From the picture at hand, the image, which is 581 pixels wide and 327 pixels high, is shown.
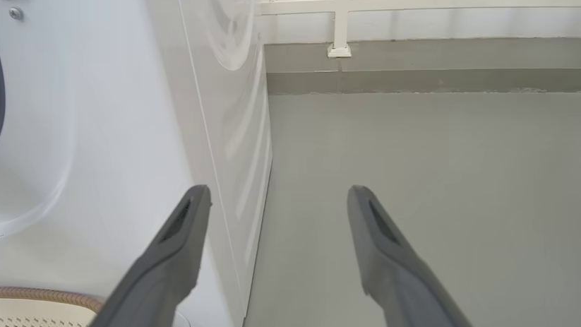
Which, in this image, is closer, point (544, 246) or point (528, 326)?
point (528, 326)

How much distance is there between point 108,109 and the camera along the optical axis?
0.22m

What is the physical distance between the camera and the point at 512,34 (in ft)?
3.37

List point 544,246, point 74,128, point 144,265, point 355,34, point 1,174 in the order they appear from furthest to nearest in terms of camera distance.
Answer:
point 355,34, point 544,246, point 1,174, point 74,128, point 144,265

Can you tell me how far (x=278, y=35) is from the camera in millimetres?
1009

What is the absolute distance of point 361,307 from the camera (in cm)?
49.0

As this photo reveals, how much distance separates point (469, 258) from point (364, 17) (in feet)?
2.44

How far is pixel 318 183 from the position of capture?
670mm

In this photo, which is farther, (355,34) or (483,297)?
(355,34)

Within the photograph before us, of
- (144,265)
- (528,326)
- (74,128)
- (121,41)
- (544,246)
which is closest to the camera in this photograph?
(144,265)

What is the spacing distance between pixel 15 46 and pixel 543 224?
720 mm

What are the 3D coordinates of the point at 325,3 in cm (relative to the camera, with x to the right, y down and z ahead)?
(9.1, -41.1, 86.8)

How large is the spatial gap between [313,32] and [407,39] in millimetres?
295

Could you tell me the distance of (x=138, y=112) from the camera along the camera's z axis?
0.715 ft

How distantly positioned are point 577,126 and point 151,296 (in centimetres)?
96.9

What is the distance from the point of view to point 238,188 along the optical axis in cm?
39.1

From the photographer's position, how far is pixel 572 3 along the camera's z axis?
871 mm

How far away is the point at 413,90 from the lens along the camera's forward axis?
0.92 meters

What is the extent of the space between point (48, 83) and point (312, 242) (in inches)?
17.28

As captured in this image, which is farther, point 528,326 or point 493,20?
point 493,20

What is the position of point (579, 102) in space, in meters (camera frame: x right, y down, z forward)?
(0.692, -0.147, 0.845)

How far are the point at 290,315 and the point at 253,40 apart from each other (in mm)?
379

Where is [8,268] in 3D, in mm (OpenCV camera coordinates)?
(-299, 112, 349)
